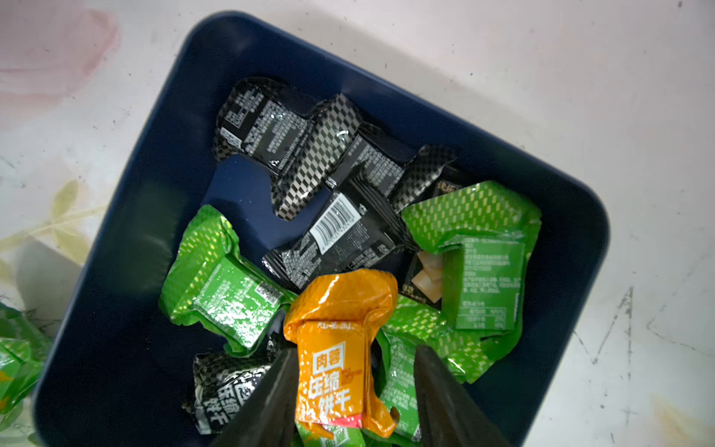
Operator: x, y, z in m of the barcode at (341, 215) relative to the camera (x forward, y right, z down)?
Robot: (0.118, -0.006, -0.002)
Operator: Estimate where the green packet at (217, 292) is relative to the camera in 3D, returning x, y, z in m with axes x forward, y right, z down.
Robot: (0.138, -0.075, 0.038)
